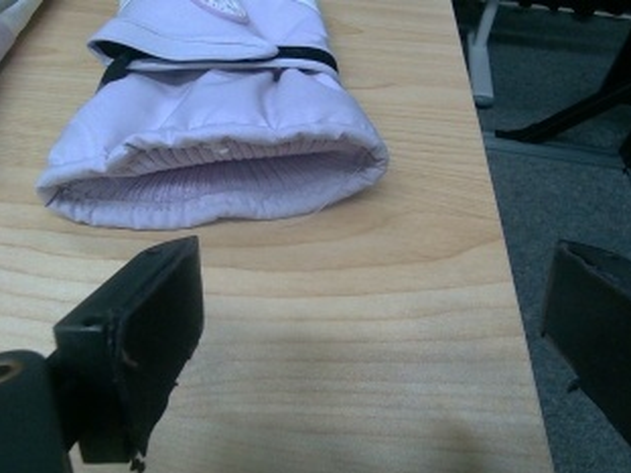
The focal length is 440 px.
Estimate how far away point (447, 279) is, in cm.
15.0
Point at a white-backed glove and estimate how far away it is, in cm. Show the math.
Location: (222, 130)
Edge pixels: (78, 114), (364, 114)
Size in the image = 364 - 78 = 286 px
True size ~ 10.0 cm
Depth = focal length * true size / size in the image = 440 * 10.0 / 286 = 15.4 cm
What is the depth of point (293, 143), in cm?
14.3
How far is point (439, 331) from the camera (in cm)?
13.6
